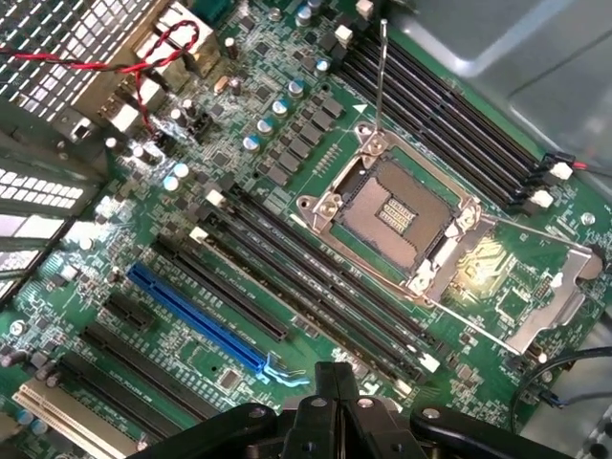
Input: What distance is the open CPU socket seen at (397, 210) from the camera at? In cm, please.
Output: 22.5
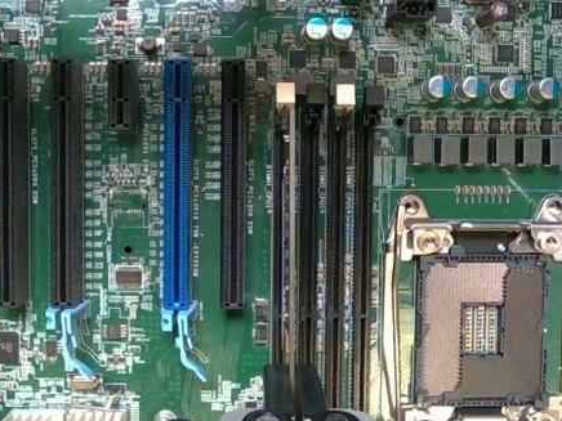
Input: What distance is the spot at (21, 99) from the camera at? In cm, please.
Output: 17.7
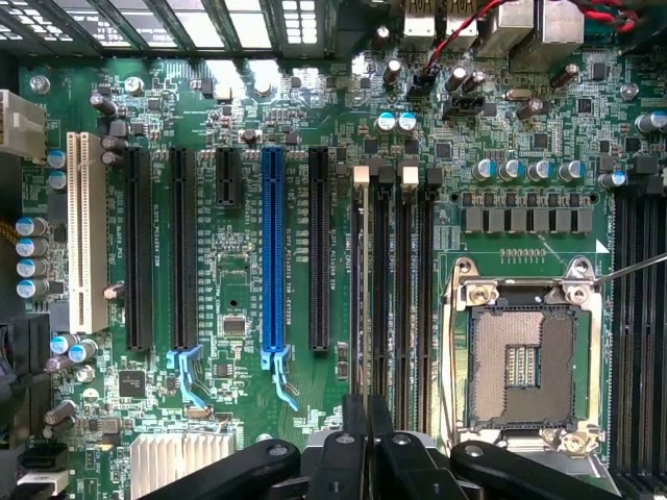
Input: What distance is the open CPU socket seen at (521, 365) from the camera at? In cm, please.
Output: 19.2
